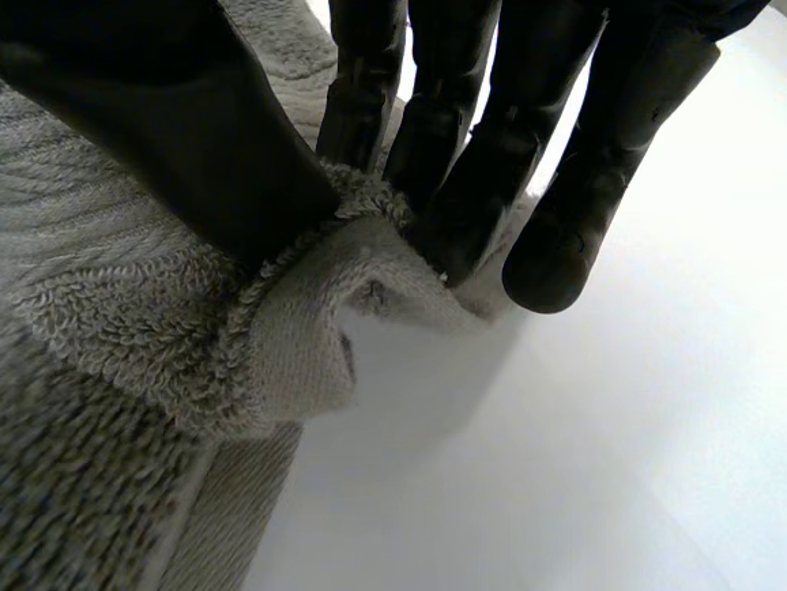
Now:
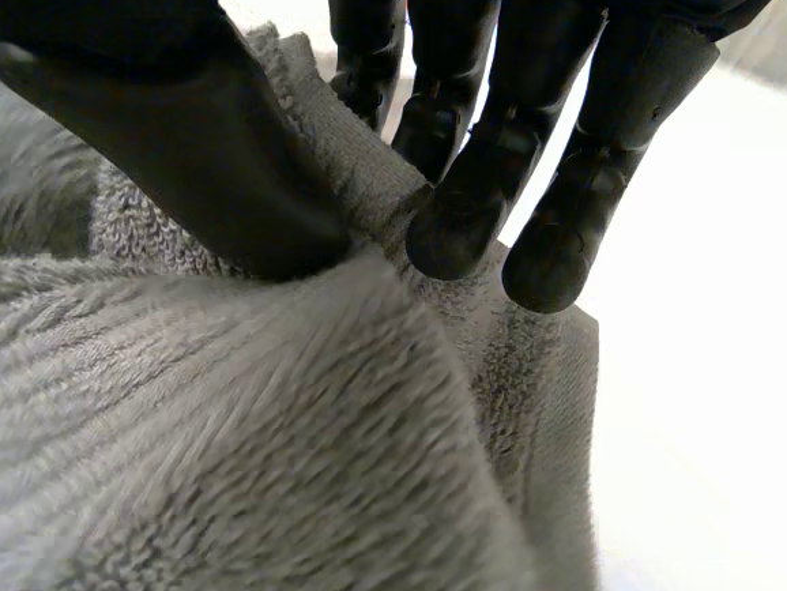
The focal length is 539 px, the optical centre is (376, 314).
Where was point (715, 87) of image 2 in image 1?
out of view
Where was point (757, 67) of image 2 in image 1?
out of view
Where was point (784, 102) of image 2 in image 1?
out of view
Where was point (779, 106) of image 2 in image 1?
out of view
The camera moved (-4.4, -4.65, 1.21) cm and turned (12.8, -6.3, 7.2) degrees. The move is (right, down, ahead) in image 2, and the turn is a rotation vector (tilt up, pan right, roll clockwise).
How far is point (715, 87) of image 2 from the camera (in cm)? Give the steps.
In image 1: out of view, so can't triangulate
Depth by eye ≈ 52.6 cm
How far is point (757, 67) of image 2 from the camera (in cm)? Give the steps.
In image 1: out of view, so can't triangulate
Depth by eye ≈ 53.5 cm
